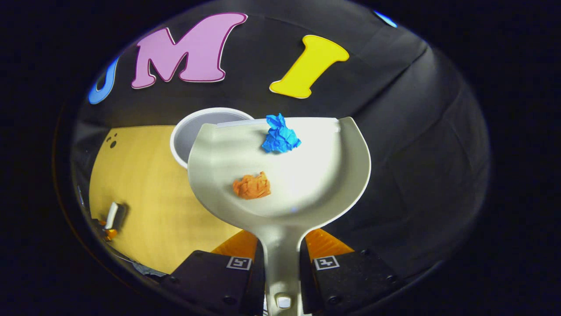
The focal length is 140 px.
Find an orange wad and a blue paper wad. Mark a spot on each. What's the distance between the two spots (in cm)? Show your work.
Orange wad: pixel (251, 186), depth ≈ 15.6 cm
Blue paper wad: pixel (279, 136), depth ≈ 16.8 cm
Offset across the image ≈ 7.4 cm
Depth offset = 16.8 - 15.6 = 1.2 cm
Straight-line distance = √(offset across the image² + depth offset²) = √(7.4² + 1.2²) = 7.5 cm
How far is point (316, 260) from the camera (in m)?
0.07
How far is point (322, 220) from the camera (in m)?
0.12
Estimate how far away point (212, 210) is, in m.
0.12
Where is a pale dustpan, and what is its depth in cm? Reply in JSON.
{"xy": [307, 175], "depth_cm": 17.1}
